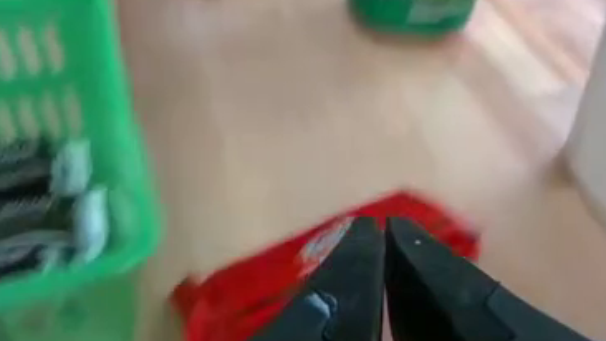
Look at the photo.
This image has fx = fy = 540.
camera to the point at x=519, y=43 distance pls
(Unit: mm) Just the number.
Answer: 261
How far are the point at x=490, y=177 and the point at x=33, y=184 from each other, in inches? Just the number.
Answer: 6.0
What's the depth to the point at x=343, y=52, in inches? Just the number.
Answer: 9.8
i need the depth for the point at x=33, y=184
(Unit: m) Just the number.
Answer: 0.170
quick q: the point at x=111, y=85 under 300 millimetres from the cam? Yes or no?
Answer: Yes
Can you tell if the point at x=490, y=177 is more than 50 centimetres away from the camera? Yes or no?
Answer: No
